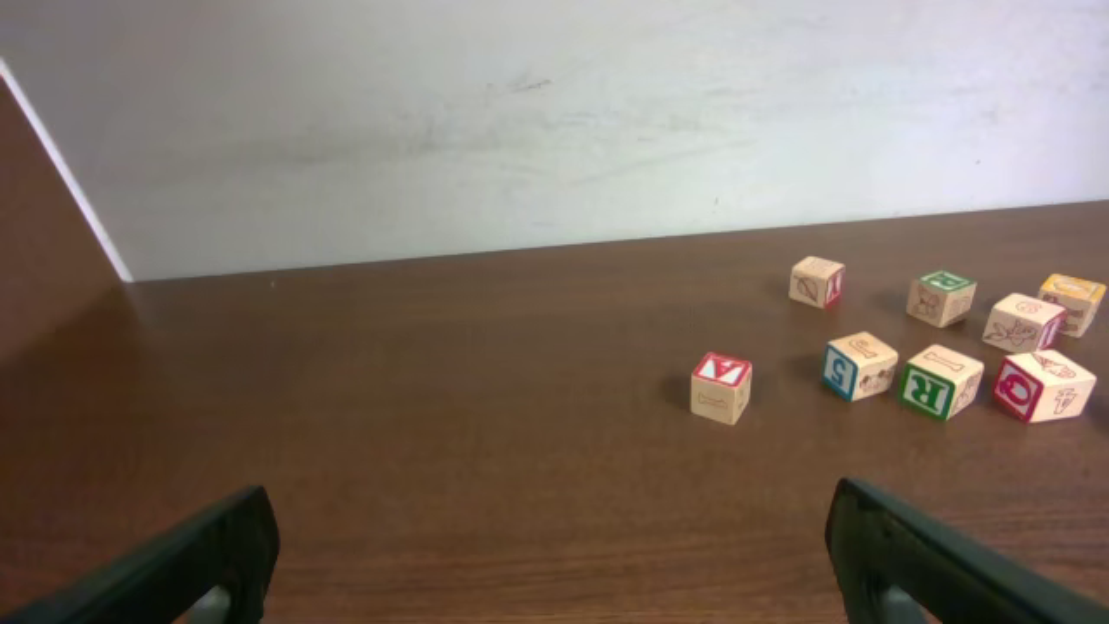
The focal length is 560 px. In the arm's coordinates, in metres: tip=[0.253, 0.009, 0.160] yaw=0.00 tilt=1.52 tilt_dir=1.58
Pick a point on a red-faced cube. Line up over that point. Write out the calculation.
Red-faced cube: at (723, 389)
Spot straight below the gripper: below the image
Offset right in the image ≈ 0.089 m
Offset up in the image ≈ 0.212 m
Image right, in the arm's axes = (cos(yaw), sin(yaw)) = (cos(0.00), sin(0.00)) = (1.000, 0.000)
Image up, in the arm's axes = (-sin(yaw), cos(yaw)) = (0.000, 1.000)
Move = offset right * image right + offset up * image up = 0.089 * (1.000, 0.000) + 0.212 * (0.000, 1.000) = (0.089, 0.212) m
Goal = tip + move = (0.253, 0.009) + (0.089, 0.212) = (0.342, 0.221) m
Distance to move = sqrt(0.089^2 + 0.212^2) = 0.230 m
Lined up to begin with (within 0.02 m)? 0.230 >= 0.02, so no
